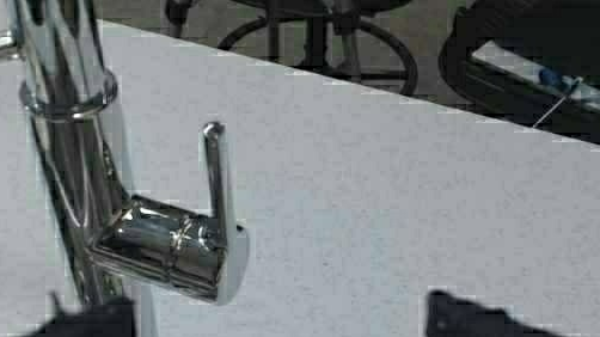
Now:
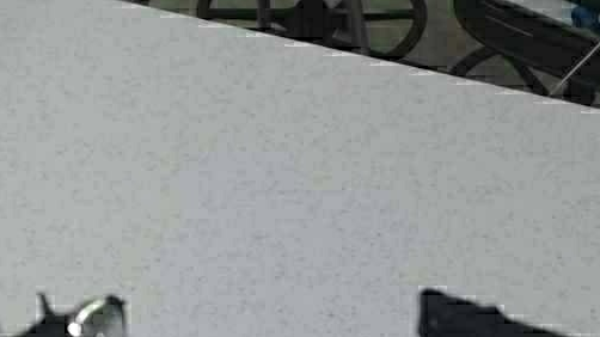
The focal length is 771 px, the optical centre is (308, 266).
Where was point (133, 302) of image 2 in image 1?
hidden
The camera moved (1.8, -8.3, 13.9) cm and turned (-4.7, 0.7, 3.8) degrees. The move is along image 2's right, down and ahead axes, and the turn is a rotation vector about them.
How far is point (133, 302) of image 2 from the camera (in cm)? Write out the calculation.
In image 1: hidden, so can't triangulate
Depth ≈ 46.1 cm
